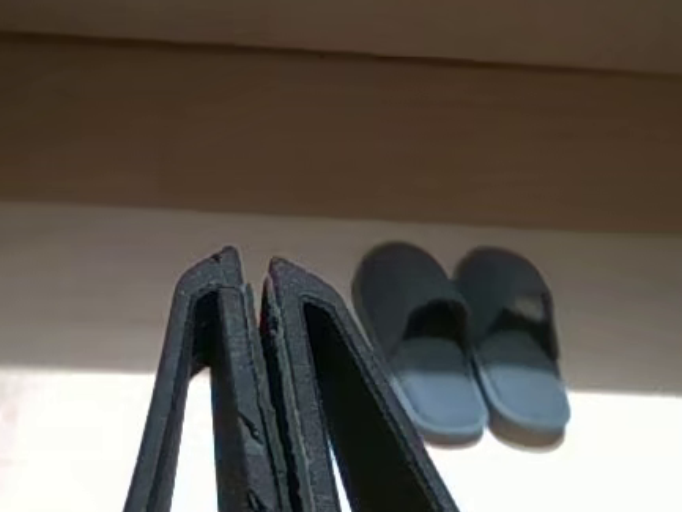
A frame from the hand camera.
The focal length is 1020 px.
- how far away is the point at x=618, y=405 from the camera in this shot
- 1073 millimetres.
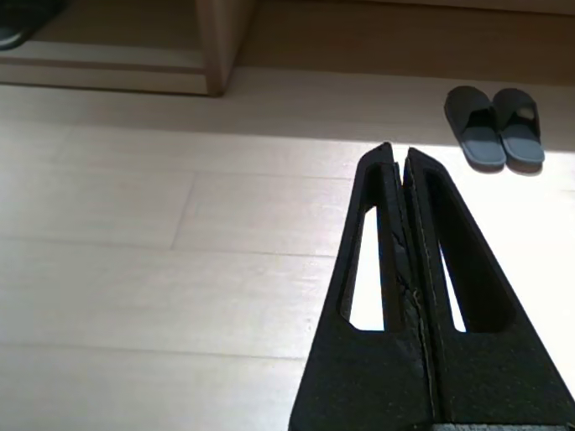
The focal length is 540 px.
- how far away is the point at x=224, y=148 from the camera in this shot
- 1148 millimetres.
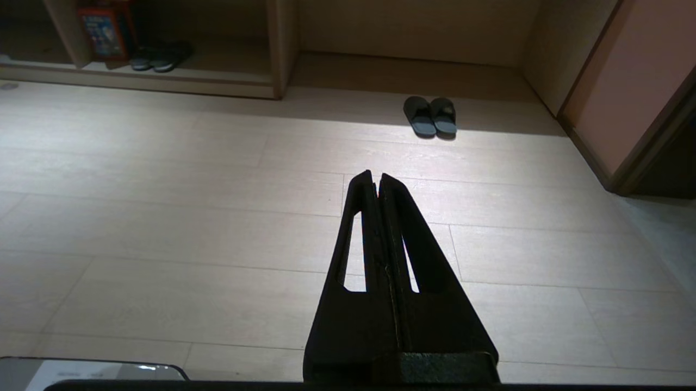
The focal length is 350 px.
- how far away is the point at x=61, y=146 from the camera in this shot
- 1169 millimetres.
